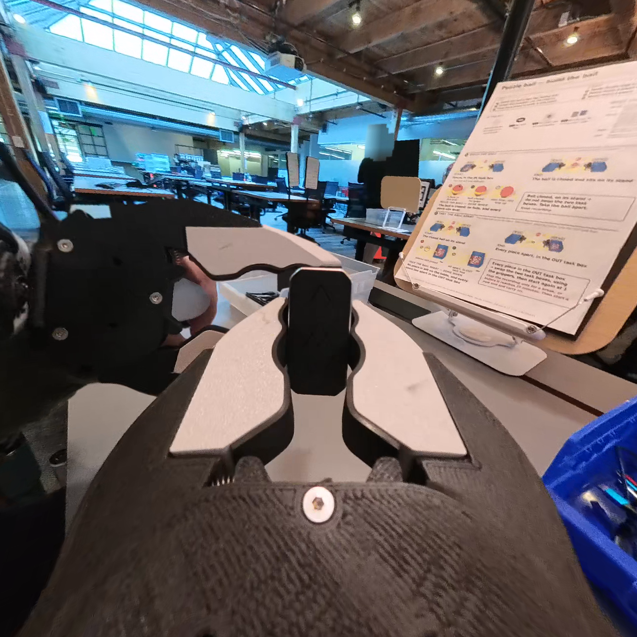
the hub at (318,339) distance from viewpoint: 4.1 inches
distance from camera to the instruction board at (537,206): 16.7 inches
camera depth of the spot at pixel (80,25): 172.3 inches
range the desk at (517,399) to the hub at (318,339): 17.2 inches
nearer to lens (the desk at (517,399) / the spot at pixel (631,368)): the desk at (517,399)
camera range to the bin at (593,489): 11.0 inches
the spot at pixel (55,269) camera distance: 4.8 inches
